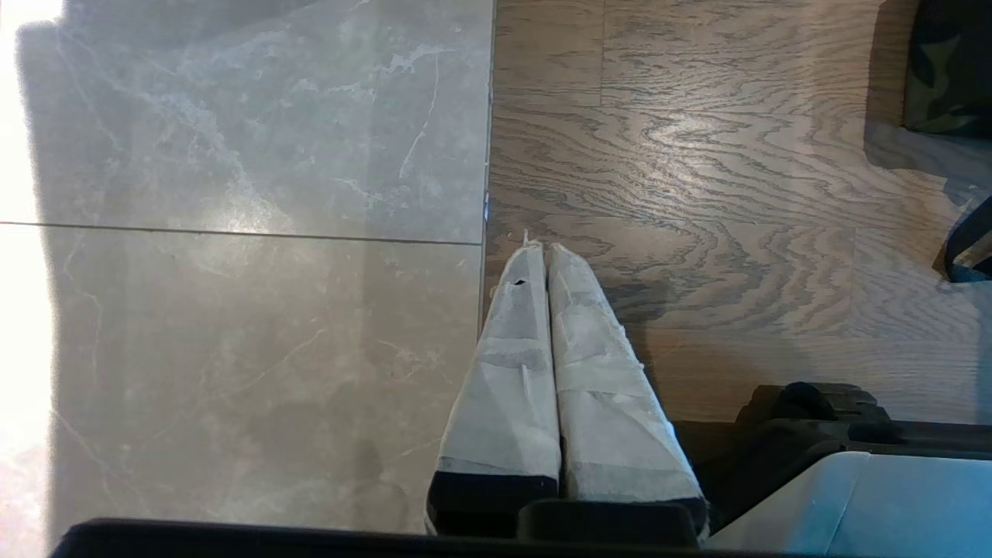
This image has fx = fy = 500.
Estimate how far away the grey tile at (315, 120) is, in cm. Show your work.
Physical span ≈ 57.2 cm
Edges: (27, 120), (487, 120)
Span in the image = 487 - 27 = 460 px
Depth = focal length × physical span / span in the image = 500 × 57.2 / 460 = 62.2 cm
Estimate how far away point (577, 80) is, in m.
0.586
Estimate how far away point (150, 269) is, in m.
0.611
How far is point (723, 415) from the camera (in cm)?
59.4
